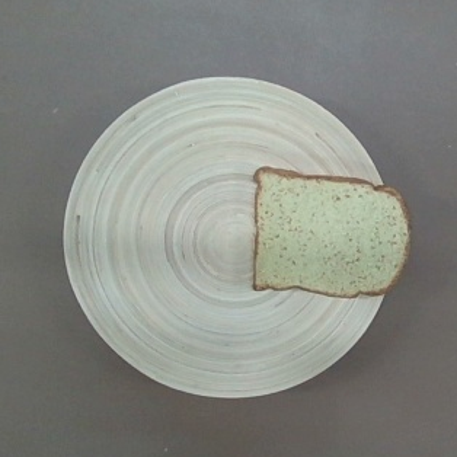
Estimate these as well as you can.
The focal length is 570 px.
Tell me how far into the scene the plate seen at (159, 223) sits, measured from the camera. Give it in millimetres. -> Close to 535 mm.
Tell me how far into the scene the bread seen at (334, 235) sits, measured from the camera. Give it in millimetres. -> Close to 513 mm.
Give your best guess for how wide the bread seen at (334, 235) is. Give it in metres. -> That'd be about 0.140 m.
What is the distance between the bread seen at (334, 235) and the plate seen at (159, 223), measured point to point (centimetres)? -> Looks like 16.7 cm.
